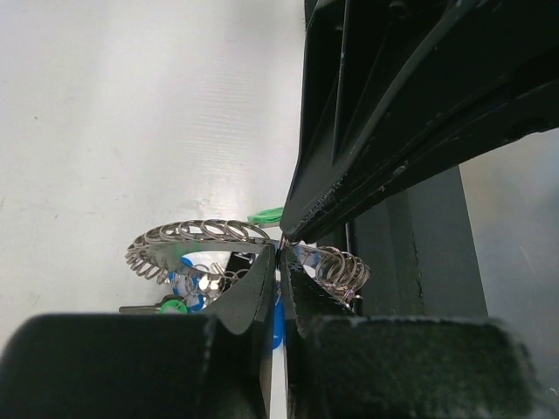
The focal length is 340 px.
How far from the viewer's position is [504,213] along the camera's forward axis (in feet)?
1.201

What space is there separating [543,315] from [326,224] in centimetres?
34.0

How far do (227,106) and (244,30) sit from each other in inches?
4.15

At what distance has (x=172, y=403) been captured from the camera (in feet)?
0.096

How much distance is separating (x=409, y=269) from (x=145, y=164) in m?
0.264

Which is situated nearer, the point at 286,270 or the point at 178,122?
the point at 286,270

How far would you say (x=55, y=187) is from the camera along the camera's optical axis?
29.0cm

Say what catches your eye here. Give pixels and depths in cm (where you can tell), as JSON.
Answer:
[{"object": "worktop", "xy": [131, 105], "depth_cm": 32.9}, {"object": "keyring", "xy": [201, 233]}]

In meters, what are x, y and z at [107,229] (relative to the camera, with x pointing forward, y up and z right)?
(0.287, -0.012, -0.146)

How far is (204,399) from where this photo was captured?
0.036m

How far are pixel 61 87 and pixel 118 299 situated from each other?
210mm

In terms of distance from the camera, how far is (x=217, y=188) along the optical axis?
0.318 metres

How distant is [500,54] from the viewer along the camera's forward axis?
0.216 feet

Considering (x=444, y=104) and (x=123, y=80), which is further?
(x=123, y=80)

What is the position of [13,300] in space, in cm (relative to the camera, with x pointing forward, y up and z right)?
(25.6, -6.5, -20.2)

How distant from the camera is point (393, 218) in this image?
339 mm

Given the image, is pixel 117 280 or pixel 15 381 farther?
pixel 117 280

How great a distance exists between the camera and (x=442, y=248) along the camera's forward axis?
0.337 m
